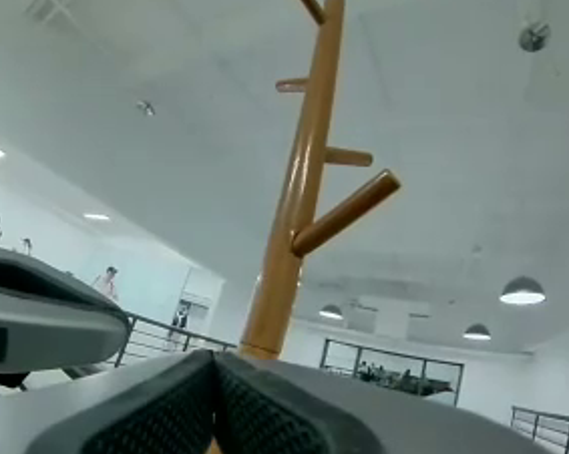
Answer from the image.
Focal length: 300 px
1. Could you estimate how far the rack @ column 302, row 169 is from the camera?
1 ft.
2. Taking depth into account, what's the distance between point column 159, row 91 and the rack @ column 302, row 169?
12 ft.
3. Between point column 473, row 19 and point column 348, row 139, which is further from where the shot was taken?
Point column 348, row 139.
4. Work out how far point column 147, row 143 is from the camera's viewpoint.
12 ft.
